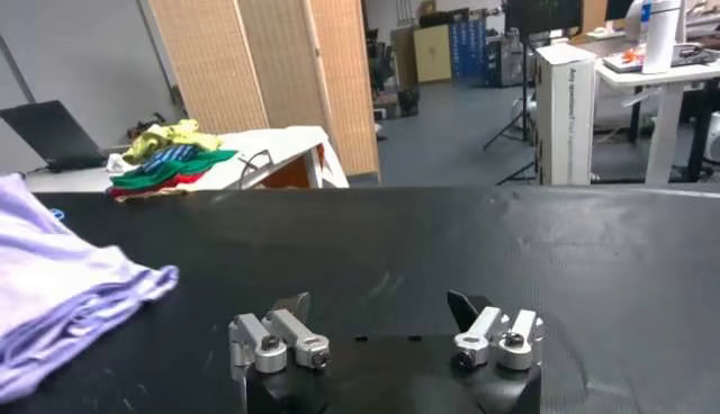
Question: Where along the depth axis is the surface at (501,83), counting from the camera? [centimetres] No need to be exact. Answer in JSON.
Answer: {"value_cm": 571}

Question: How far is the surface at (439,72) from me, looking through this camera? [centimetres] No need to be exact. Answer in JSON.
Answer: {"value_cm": 716}

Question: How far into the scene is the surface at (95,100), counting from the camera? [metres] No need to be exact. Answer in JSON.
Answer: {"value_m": 3.44}

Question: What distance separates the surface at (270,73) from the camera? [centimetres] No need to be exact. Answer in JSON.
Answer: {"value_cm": 234}

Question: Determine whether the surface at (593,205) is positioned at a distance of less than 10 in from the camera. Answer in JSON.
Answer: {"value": false}

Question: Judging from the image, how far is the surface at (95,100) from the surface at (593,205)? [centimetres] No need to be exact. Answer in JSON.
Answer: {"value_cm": 421}

